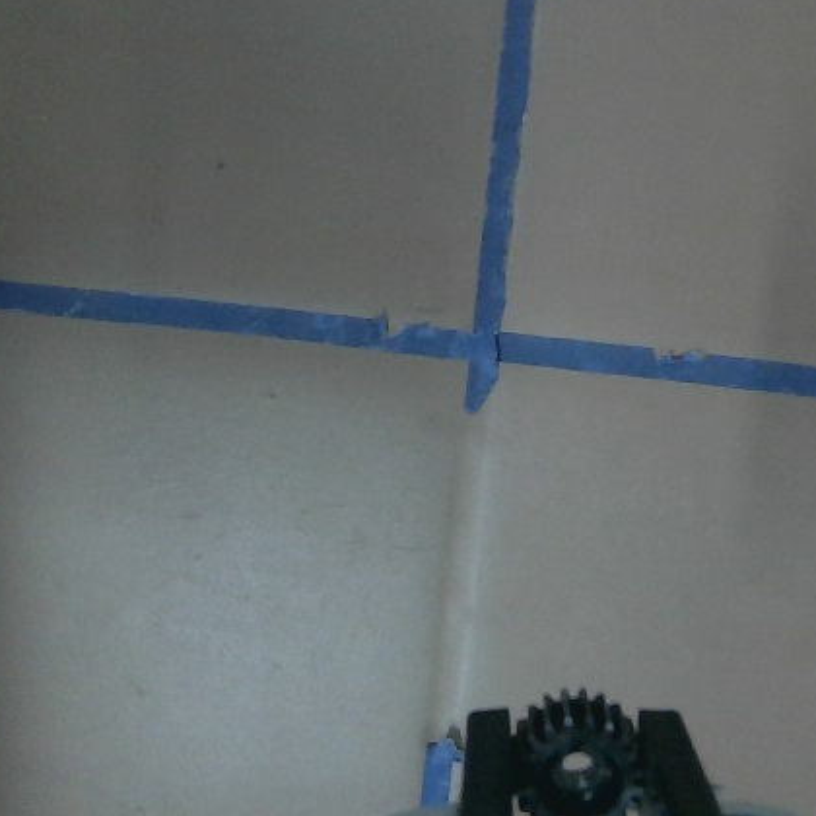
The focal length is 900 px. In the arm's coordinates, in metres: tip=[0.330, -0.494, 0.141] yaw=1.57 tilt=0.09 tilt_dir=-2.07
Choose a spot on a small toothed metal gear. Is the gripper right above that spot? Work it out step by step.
Small toothed metal gear: pixel (578, 743)
Spot straight below the gripper: (573, 768)
Offset right in the image ≈ 0.001 m
Offset up in the image ≈ 0.005 m
Image right, in the arm's axes = (cos(yaw), sin(yaw)) = (cos(1.57), sin(1.57)) = (0.001, 1.000)
Image up, in the arm's axes = (-sin(yaw), cos(yaw)) = (-1.000, 0.001)
Move = offset right × image right + offset up × image up = 0.001 × (0.001, 1.000) + 0.005 × (-1.000, 0.001) = (-0.005, 0.001) m
Goal = tip + move = (0.330, -0.494) + (-0.005, 0.001) = (0.325, -0.493) m
Distance to move = √((-0.005)² + 0.001²) = 0.005 m
Lined up (within 0.02 m)? 0.005 < 0.02, so yes
